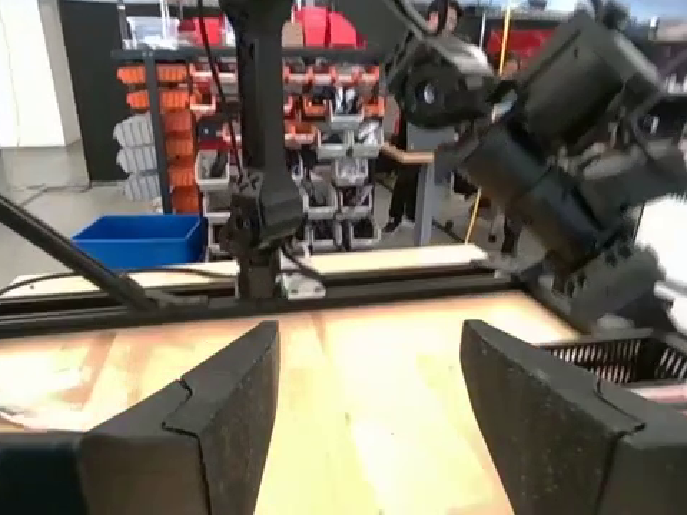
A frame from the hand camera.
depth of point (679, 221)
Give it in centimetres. Approx. 214.9 cm.
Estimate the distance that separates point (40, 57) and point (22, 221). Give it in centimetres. Approx. 503.6 cm.
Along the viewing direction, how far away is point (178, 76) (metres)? Approx. 2.289 m.
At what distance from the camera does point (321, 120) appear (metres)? Approx. 2.114 m.
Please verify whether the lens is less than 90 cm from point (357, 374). Yes.
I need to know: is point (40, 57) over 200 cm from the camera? Yes.
